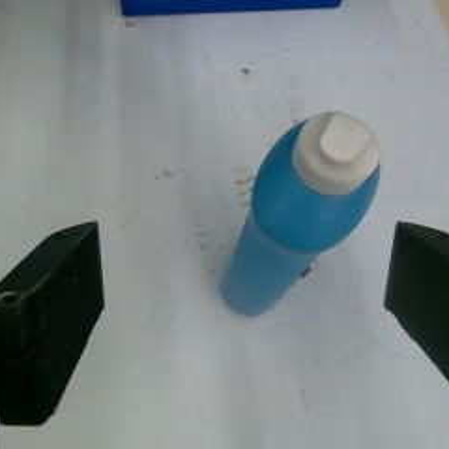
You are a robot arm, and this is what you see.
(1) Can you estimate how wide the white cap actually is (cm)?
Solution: 3.1 cm
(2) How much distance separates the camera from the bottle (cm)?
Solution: 16.1 cm
